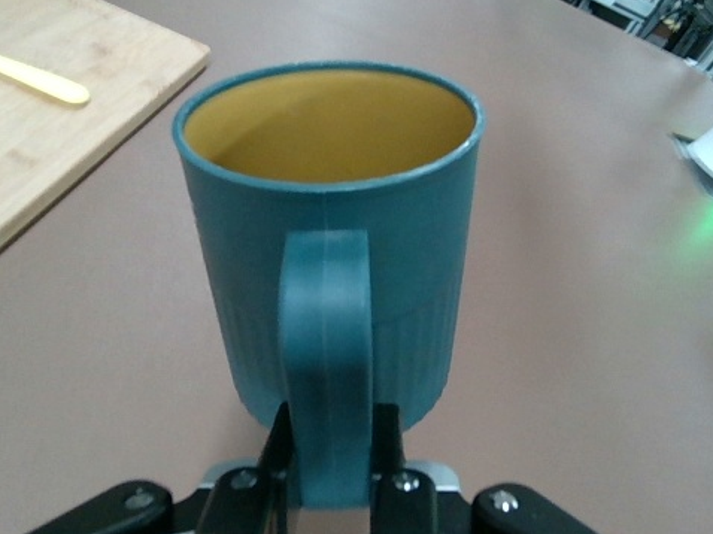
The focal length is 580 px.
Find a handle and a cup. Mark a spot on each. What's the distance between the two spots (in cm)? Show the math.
Handle: pixel (325, 272), depth ≈ 11.1 cm
Cup: pixel (331, 170), depth ≈ 19.0 cm
Offset across the image ≈ 2.6 cm
Depth offset = 19.0 − 11.1 = 7.9 cm
Straight-line distance = √(offset across the image² + depth offset²) = √(2.6² + 7.9²) = 8.3 cm
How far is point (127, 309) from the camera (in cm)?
31.9
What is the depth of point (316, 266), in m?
0.112
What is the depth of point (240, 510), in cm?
10.7
